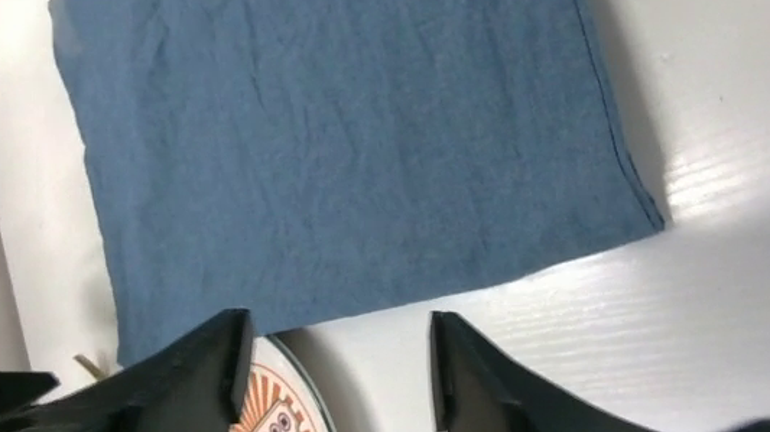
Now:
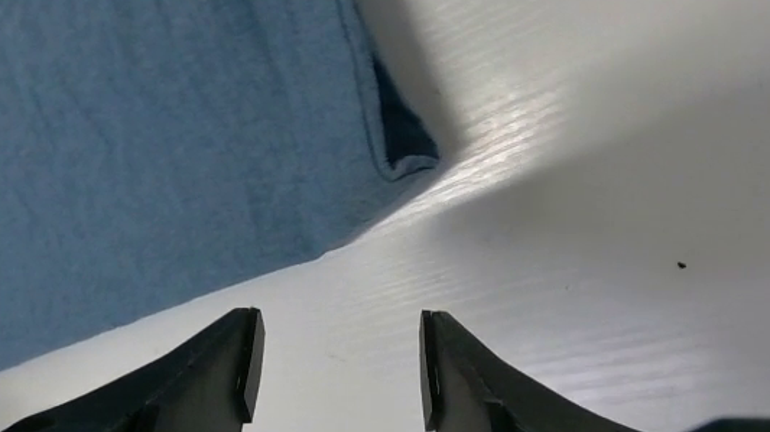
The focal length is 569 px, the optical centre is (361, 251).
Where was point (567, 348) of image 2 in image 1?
[715, 156]
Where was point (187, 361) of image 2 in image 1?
on the gripper
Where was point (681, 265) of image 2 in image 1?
out of view
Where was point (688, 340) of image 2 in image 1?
out of view
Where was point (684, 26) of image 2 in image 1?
out of view
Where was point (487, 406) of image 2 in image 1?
on the gripper
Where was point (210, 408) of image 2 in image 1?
on the gripper
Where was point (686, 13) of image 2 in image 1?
out of view
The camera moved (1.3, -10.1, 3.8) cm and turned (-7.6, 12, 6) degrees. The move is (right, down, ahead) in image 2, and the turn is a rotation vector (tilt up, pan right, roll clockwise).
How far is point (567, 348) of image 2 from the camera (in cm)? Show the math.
Same point in image 1: (715, 156)
Lens distortion: small
Corrected for the turn = (715, 156) rotated by (7.6, -12, -6) degrees = (561, 61)
Shift in y = 61 − 348 = -287 px
Pixels from centre = 61 − 251 = -190 px
Depth = (focal length × move down − pixels from centre × move ahead) ÷ shift = (569 × (-10.1) − (-190) × 3.8) ÷ (-287) = (-5746.9 − (-722)) ÷ (-287) = -5024.9 ÷ (-287) = 17.5 cm
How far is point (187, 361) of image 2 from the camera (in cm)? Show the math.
Same point in image 1: it moves with the camera, so can't triangulate
Estimated depth ≈ 10.5 cm
